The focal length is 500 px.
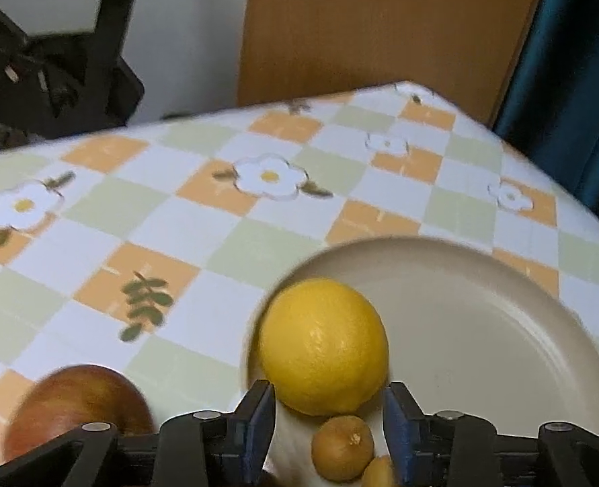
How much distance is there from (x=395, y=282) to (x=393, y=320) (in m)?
0.027

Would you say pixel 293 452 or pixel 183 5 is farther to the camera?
pixel 183 5

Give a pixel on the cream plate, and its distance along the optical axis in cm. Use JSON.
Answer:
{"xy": [538, 331], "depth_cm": 26.7}

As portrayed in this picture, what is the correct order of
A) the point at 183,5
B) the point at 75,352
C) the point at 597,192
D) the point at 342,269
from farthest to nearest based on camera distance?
the point at 183,5 → the point at 597,192 → the point at 342,269 → the point at 75,352

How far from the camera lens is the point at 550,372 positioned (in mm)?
251

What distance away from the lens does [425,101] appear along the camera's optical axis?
1.727ft

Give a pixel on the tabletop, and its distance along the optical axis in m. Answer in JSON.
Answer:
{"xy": [1, 290], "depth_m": 0.253}

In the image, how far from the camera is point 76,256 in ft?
0.927

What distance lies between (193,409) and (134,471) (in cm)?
13.5

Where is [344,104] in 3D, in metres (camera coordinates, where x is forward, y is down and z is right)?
(0.487, -0.138, 0.044)

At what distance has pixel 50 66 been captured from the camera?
829mm

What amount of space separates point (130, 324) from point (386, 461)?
14.7 cm

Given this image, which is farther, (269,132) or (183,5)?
(183,5)

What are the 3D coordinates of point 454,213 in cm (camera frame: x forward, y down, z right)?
(36.6, -2.3, 11.6)

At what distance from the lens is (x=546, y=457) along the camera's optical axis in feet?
0.264

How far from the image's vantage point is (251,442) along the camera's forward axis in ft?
0.352

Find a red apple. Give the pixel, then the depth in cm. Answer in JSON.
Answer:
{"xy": [81, 405], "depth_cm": 15.4}

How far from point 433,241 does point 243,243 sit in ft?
0.377

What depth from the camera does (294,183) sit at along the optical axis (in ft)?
1.201

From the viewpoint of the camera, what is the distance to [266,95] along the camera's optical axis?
0.573 metres
